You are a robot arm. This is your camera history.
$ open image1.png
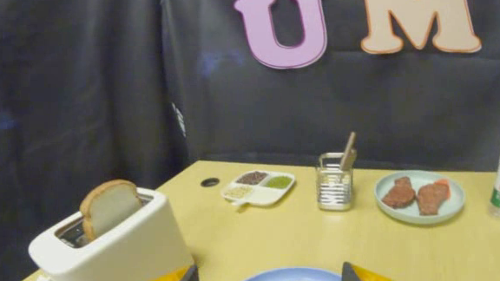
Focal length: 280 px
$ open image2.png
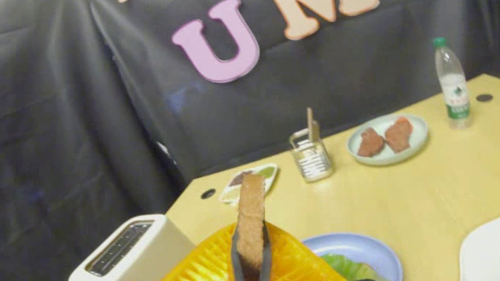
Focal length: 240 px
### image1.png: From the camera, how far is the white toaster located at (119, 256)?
296mm

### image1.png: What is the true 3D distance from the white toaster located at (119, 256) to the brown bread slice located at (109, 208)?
72mm

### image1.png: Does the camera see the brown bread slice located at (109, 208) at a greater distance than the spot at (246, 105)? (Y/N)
N

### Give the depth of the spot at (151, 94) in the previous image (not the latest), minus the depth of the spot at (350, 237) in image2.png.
701mm

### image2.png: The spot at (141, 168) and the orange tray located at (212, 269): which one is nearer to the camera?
the orange tray located at (212, 269)

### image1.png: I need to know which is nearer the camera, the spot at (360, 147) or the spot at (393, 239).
the spot at (393, 239)

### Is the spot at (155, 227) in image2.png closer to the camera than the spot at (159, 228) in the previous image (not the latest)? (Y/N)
Y

